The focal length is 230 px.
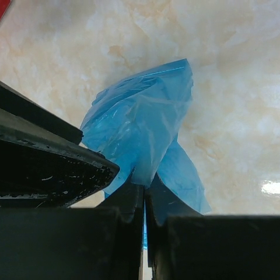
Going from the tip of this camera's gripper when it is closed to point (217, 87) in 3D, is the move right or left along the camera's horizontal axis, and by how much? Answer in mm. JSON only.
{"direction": "right", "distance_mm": 81}

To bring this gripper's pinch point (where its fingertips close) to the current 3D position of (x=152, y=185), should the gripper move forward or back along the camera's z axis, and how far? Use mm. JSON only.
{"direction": "back", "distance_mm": 44}

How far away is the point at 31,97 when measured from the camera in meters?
0.41

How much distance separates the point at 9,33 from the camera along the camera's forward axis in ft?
1.26

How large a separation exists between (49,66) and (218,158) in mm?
288

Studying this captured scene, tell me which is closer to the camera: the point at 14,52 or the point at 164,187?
the point at 164,187

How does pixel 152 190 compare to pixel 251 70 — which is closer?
pixel 152 190

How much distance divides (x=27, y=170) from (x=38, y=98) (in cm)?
34.9

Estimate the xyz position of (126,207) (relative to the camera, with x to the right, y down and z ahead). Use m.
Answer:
(-0.005, 0.024, 0.079)

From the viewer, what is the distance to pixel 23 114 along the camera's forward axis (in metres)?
0.12

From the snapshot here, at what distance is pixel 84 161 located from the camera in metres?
0.10

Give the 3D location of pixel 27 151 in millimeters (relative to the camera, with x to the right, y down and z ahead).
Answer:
(-39, 4, 79)

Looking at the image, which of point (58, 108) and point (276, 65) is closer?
point (276, 65)

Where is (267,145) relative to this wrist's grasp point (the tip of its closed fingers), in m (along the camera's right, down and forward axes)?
(0.131, -0.014, 0.088)

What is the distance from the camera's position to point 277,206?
0.25 metres

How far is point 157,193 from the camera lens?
0.309 ft

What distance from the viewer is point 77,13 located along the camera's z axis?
307 millimetres

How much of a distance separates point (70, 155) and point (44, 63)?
32.6cm

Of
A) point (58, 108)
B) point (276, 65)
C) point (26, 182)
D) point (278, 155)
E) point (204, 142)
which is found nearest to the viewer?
point (26, 182)

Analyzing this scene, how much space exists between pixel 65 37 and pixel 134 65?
121 millimetres

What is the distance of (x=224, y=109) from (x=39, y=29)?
0.981ft

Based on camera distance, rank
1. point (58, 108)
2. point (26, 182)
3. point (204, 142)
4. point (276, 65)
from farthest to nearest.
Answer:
1. point (58, 108)
2. point (204, 142)
3. point (276, 65)
4. point (26, 182)

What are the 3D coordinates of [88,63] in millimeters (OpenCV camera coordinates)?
(-73, -107, 322)

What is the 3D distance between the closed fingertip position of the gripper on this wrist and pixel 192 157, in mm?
149

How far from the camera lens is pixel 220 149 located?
264mm

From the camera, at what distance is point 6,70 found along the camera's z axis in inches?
16.43

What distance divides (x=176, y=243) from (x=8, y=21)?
0.46 metres
